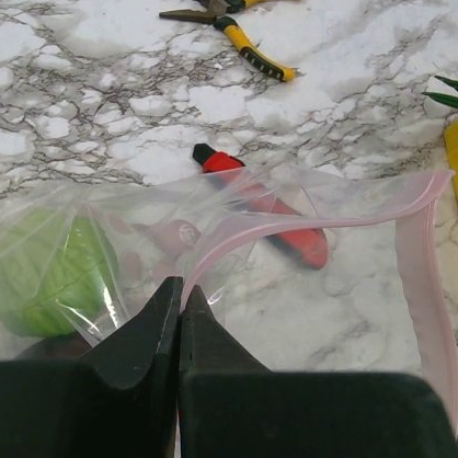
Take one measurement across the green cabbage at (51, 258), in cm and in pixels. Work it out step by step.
Physical size ≈ 9.2 cm
Edge pixels: (44, 336), (56, 212)
Apparent size = sqrt((56 - 44)^2 + (336 - 212)^2) = 125 px
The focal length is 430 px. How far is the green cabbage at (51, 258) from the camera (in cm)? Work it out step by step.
Depth = focal length * physical size / apparent size = 430 * 9.2 / 125 = 31.6 cm
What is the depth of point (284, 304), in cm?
39.3
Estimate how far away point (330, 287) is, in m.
0.403
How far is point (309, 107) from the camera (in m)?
0.439
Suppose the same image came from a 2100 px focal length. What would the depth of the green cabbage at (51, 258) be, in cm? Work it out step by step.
Depth = focal length * physical size / apparent size = 2100 * 9.2 / 125 = 154.6 cm
